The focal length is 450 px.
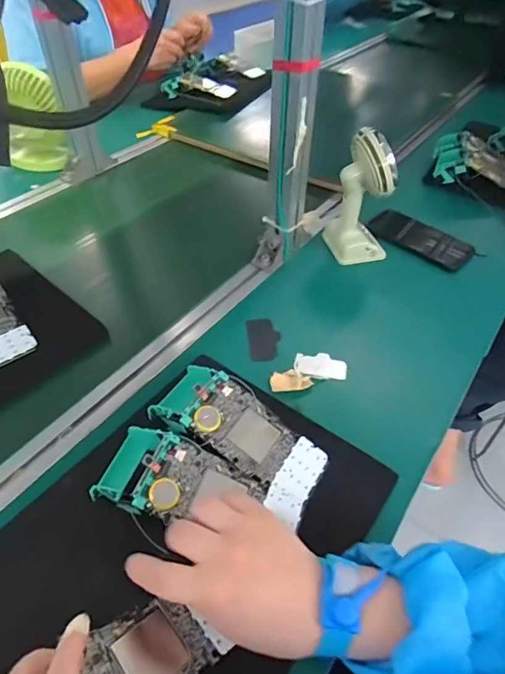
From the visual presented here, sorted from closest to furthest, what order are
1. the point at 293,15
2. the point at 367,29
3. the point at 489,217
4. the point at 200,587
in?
the point at 200,587
the point at 293,15
the point at 489,217
the point at 367,29

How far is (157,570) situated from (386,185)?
0.506 m

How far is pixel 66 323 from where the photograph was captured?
0.571 metres

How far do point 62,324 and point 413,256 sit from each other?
50.5cm

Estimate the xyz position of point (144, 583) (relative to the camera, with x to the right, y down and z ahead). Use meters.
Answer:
(-0.071, 0.163, 0.297)

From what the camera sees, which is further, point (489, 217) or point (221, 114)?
point (221, 114)

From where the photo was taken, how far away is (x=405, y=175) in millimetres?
857

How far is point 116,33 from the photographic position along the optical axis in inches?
43.80

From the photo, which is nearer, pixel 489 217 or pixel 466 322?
pixel 466 322

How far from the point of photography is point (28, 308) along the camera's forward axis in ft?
1.894

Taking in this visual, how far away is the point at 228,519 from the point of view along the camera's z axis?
0.310 metres

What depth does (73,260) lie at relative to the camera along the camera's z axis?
75.5 cm

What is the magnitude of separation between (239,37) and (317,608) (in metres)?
1.273

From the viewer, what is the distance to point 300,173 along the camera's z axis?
1.926 feet

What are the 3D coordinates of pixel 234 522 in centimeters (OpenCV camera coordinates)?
(-1.2, 12.6, 30.7)

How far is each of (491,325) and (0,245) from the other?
80.9 cm

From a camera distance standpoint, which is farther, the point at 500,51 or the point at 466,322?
the point at 500,51

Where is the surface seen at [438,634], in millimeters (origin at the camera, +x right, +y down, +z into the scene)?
(117, 187, 283)

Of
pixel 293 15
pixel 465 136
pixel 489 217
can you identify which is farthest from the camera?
pixel 465 136

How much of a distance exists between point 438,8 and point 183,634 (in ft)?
6.267

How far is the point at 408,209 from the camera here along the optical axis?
0.848m

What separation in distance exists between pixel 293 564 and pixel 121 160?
0.828m

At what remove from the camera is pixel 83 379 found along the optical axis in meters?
0.567
